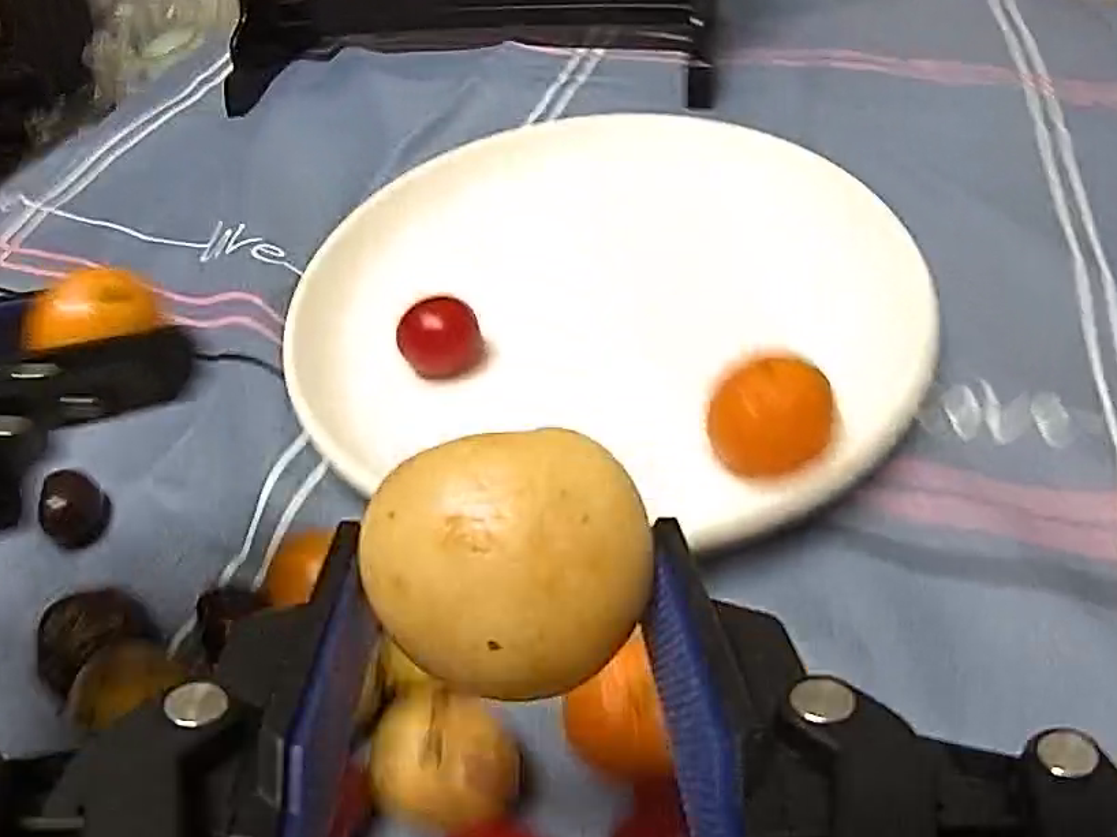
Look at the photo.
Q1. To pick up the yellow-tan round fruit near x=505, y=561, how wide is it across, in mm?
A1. 36

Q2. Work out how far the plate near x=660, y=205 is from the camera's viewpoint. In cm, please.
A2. 39.2

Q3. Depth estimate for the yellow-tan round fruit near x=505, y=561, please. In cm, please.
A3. 9.3

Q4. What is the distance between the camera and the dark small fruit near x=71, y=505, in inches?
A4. 11.5

